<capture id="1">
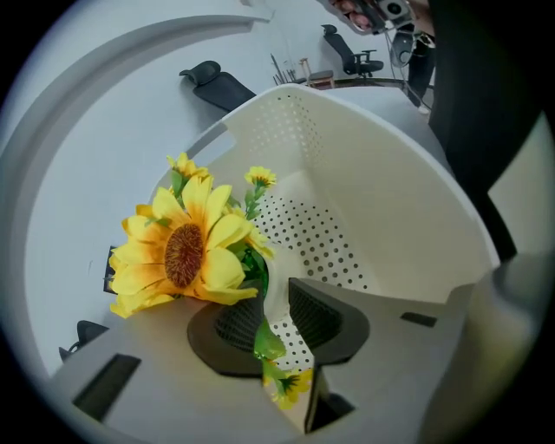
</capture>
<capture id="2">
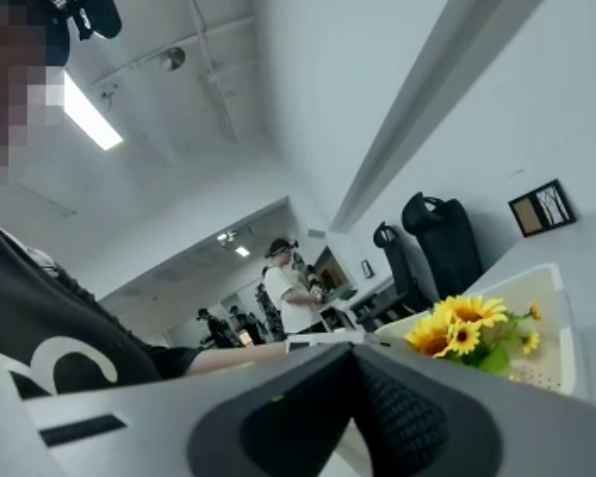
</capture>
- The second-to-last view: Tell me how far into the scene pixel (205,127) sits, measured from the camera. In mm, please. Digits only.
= 672
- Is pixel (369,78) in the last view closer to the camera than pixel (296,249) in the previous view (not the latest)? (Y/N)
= N
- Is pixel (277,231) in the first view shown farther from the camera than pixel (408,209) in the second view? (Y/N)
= N
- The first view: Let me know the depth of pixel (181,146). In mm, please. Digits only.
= 573
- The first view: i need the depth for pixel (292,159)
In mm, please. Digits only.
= 196
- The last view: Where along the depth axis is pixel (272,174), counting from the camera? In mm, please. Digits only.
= 3031
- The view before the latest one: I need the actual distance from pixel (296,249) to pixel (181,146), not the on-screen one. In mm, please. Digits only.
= 807
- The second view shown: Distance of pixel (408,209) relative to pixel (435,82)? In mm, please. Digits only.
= 563
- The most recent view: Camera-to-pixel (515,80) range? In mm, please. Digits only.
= 477
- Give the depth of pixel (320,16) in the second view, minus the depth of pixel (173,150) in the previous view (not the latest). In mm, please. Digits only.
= 403
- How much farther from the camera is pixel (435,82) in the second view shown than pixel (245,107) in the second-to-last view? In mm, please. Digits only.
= 620
